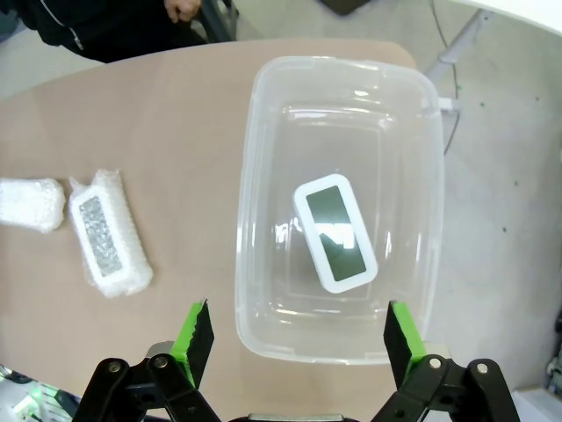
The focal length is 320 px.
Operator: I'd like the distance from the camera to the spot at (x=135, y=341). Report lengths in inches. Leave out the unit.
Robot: 17.1
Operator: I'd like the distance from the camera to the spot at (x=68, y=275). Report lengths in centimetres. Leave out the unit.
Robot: 44.4
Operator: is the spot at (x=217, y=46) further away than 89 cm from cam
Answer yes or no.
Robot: No.
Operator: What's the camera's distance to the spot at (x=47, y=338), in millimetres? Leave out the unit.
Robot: 449
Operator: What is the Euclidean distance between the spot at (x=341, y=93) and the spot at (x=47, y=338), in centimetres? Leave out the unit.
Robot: 64.7
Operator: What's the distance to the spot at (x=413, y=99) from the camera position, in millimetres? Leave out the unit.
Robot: 344
